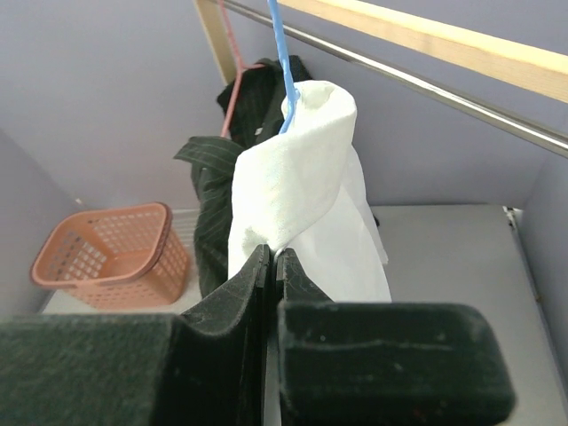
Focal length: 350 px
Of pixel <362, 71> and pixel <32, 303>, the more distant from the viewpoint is pixel <32, 303>.
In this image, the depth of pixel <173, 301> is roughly 0.801 m.
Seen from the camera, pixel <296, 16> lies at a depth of 0.545 m.
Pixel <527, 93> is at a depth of 0.583 m.
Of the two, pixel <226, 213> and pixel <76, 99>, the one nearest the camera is pixel <226, 213>.
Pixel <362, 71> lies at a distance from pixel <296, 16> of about 0.144 m.
